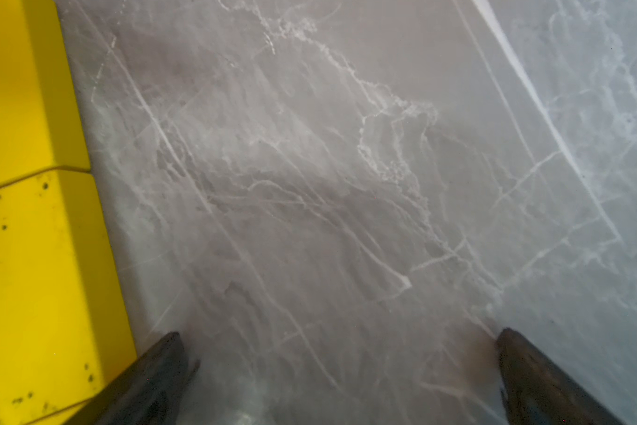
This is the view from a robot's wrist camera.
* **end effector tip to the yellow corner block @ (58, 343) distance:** 8.0 cm
